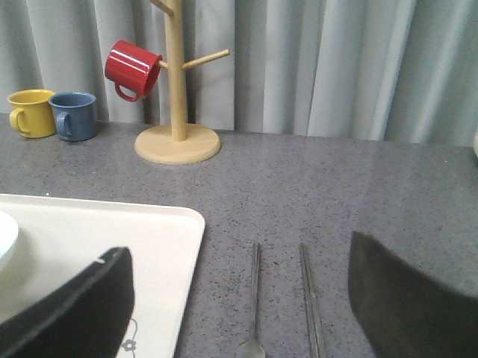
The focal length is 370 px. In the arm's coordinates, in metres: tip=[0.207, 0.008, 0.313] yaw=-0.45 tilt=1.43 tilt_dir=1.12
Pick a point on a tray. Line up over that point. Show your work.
Tray: pixel (65, 233)
Spot straight below the gripper: below the picture
Offset right in the picture ≈ -0.208 m
Offset up in the picture ≈ 0.260 m
Picture right, in the arm's axes = (cos(yaw), sin(yaw)) = (cos(-0.45), sin(-0.45)) = (0.900, -0.435)
Picture up, in the arm's axes = (-sin(yaw), cos(yaw)) = (0.435, 0.900)
Move = offset right · picture right + offset up · picture up = -0.208 · (0.900, -0.435) + 0.260 · (0.435, 0.900) = (-0.074, 0.324) m
Target = tip + move = (0.207, 0.008) + (-0.074, 0.324) = (0.133, 0.332) m
Distance to move = √((-0.074)² + 0.324²) = 0.332 m
Lined up to begin with (within 0.02 m)? 0.332 ≥ 0.02, so no
